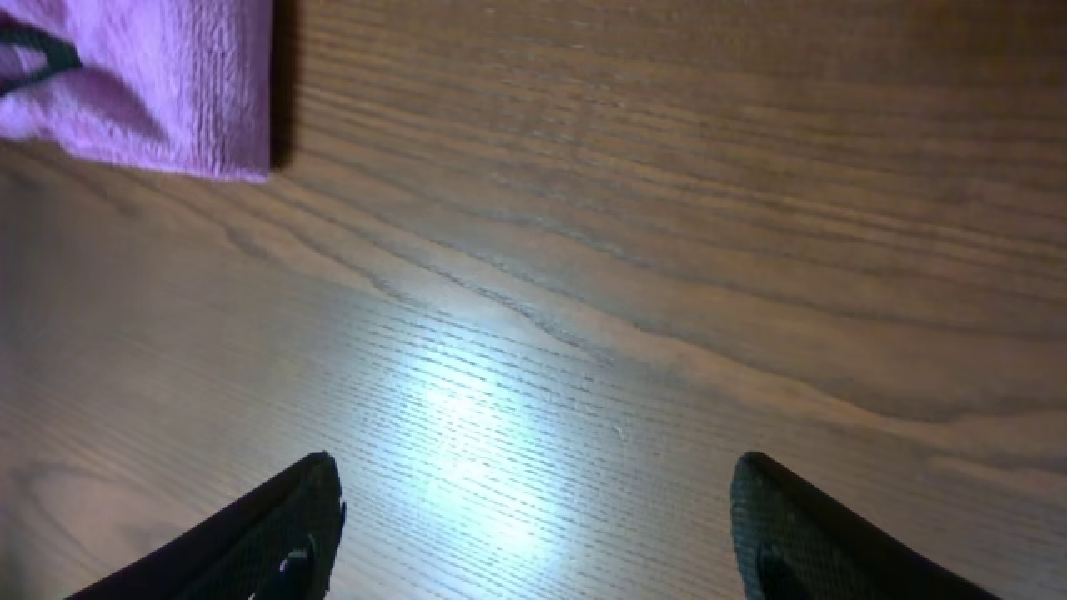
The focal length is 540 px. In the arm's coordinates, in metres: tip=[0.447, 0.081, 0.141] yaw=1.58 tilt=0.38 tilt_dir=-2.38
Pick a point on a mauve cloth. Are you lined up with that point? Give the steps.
Mauve cloth: at (160, 109)
Spot straight below the gripper: (620, 328)
Gap right in the picture ≈ -0.218 m
Gap up in the picture ≈ 0.099 m
Picture right, in the arm's axes = (cos(yaw), sin(yaw)) = (cos(1.58), sin(1.58)) = (-0.009, 1.000)
Picture up, in the arm's axes = (-sin(yaw), cos(yaw)) = (-1.000, -0.009)
Move = gap right · picture right + gap up · picture up = -0.218 · (-0.009, 1.000) + 0.099 · (-1.000, -0.009) = (-0.097, -0.219) m
Goal = tip + move = (0.447, 0.081) + (-0.097, -0.219) = (0.350, -0.138) m
Distance to move = √((-0.097)² + (-0.219)²) = 0.240 m
Lined up (within 0.02 m)? 0.240 ≥ 0.02, so no
